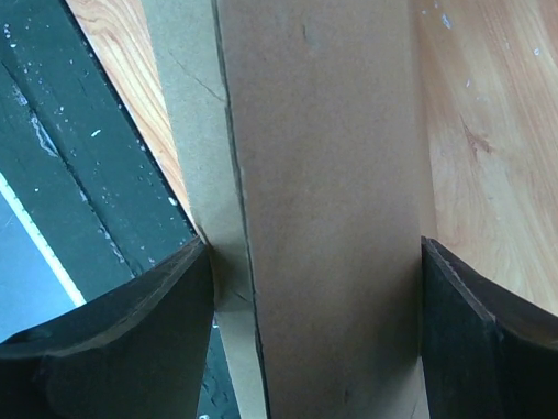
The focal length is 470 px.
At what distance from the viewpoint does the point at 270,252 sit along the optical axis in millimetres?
108

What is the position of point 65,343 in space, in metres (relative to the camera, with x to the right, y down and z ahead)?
(-0.030, 0.019, 0.070)

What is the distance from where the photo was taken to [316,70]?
4.10 inches

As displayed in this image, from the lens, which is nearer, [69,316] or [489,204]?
[69,316]

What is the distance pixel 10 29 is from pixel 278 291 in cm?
31.4

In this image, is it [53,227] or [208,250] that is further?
[53,227]

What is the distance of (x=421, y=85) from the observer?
0.898ft

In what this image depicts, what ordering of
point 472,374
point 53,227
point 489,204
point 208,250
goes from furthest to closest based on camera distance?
1. point 53,227
2. point 489,204
3. point 208,250
4. point 472,374

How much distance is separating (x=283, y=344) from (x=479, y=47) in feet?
0.732

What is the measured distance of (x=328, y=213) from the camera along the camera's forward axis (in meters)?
0.111

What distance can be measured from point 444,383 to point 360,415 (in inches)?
1.19

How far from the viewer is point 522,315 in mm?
81

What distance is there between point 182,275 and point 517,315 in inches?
2.81

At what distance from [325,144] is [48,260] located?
0.346 m

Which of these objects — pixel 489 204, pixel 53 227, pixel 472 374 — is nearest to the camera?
pixel 472 374

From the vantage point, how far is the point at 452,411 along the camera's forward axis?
0.325 ft

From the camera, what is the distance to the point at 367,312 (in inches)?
4.72

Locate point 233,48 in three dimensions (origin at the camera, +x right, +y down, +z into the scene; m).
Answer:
(-0.009, -0.034, 0.099)

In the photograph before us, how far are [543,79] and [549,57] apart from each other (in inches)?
0.49

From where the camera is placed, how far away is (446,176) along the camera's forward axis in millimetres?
291

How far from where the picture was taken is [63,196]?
0.361 metres

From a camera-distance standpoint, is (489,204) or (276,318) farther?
(489,204)

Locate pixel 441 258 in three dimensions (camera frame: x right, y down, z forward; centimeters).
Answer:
(4.0, 1.2, 11.5)
